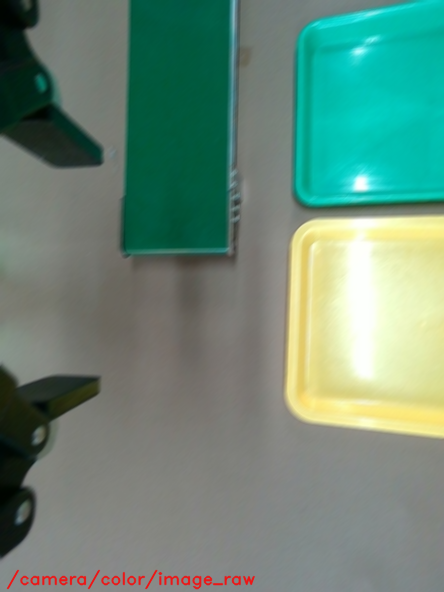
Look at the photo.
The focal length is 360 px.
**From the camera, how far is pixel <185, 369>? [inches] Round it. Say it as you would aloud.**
twenty-one inches

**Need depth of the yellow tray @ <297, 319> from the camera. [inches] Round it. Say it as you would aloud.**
nineteen inches

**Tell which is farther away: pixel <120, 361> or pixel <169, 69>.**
pixel <120, 361>

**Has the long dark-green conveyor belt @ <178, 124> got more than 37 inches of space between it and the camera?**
nope

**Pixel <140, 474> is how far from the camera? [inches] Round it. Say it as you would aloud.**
twenty-two inches

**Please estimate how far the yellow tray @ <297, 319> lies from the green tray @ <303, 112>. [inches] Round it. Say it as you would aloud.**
eleven inches

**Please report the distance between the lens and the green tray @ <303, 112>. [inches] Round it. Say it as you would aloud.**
nineteen inches

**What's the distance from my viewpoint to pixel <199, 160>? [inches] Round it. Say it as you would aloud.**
eighteen inches

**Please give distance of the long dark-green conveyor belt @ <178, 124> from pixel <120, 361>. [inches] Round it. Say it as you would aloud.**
fourteen inches

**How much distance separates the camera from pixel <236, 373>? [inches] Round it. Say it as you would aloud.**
twenty inches

